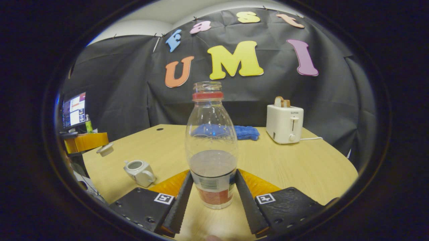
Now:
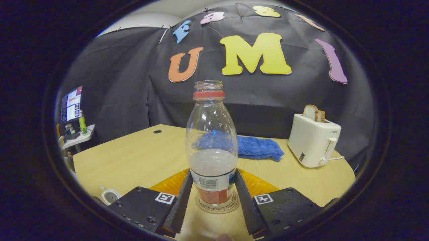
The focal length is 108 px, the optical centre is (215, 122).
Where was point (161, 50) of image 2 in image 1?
[156, 58]
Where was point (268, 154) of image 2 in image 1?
[247, 135]
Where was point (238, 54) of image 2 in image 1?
[221, 62]
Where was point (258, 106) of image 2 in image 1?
[239, 102]
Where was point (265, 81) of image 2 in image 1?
[243, 82]
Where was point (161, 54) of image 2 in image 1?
[156, 62]
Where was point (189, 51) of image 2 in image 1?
[182, 60]
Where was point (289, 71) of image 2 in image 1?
[262, 72]
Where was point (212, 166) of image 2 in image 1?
moved
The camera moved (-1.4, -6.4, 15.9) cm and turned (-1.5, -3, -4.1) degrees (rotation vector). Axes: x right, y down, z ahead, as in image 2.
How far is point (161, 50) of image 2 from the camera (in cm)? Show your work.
Match in image 1: (156, 58)
Lens distortion: too large to triangulate
Depth by eye: about 84.6 cm
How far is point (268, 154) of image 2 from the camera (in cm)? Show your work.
Match in image 1: (247, 135)
Lens distortion: too large to triangulate
Depth by eye: about 34.7 cm
